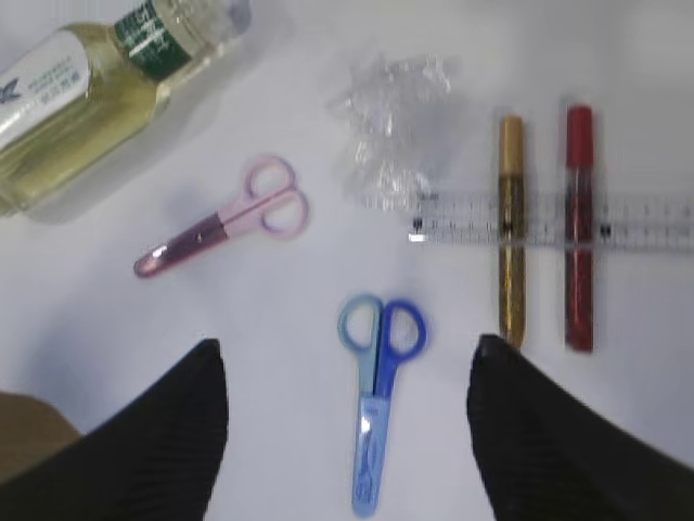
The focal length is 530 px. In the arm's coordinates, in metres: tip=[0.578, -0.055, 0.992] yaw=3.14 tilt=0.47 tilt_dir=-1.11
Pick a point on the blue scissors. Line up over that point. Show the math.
Blue scissors: at (376, 404)
Going straight down, the gripper lands at: (412, 278)
Gap right in the picture ≈ -0.020 m
Gap up in the picture ≈ -0.072 m
Picture right, in the arm's axes = (cos(yaw), sin(yaw)) = (cos(3.14), sin(3.14)) = (-1.000, 0.002)
Picture up, in the arm's axes = (-sin(yaw), cos(yaw)) = (-0.002, -1.000)
Move = gap right × picture right + gap up × picture up = -0.020 × (-1.000, 0.002) + (-0.072) × (-0.002, -1.000) = (0.020, 0.072) m
New position = tip + move = (0.578, -0.055) + (0.020, 0.072) = (0.598, 0.017) m
Distance to move = √(0.020² + 0.072²) = 0.075 m
Lined up to begin with (within 0.02 m)? 0.075 ≥ 0.02, so no
